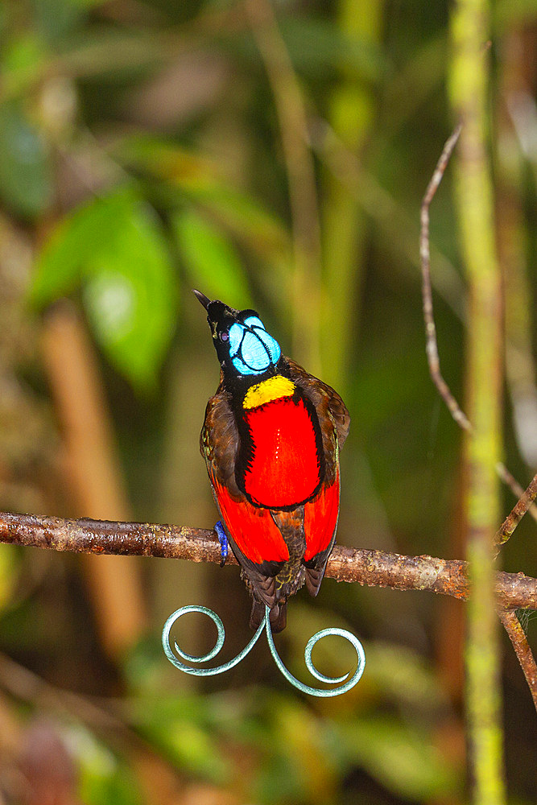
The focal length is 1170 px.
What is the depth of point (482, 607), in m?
0.450
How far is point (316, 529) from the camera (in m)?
0.543
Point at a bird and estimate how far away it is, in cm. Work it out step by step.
Position in the image: (270, 462)
Edge pixels: (249, 310), (282, 629)
Apparent span = sqrt((282 - 249)^2 + (629 - 310)^2) = 321 px
Actual span: about 15.0 cm
Distance = focal length * actual span / apparent span = 1170 * 15.0 / 321 = 54.7 cm
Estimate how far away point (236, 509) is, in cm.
55.2
